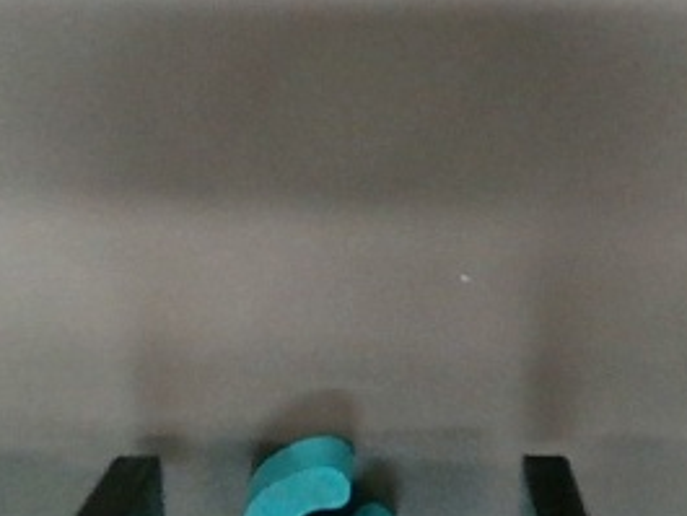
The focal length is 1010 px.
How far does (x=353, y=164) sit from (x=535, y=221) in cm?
2.9

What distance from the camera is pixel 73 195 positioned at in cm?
15.1

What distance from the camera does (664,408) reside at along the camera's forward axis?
6.38 inches

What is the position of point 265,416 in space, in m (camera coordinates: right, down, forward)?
(-0.012, 0.024, 0.164)

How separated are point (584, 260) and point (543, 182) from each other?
0.014 metres

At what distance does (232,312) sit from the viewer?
157 mm

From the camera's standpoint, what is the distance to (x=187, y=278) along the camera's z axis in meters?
0.155

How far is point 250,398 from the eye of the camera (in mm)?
163

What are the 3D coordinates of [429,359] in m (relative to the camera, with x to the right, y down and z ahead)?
(0.014, 0.015, 0.159)

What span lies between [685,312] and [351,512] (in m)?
0.062

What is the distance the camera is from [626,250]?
0.498ft

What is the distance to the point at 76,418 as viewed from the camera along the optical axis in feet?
0.541

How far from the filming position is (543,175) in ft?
0.484

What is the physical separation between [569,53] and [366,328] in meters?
0.052

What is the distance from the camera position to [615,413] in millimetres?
162

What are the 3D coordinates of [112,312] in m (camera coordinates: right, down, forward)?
(-0.035, 0.008, 0.158)

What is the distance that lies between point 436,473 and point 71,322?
0.062 metres

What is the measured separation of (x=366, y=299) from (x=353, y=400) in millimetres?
17
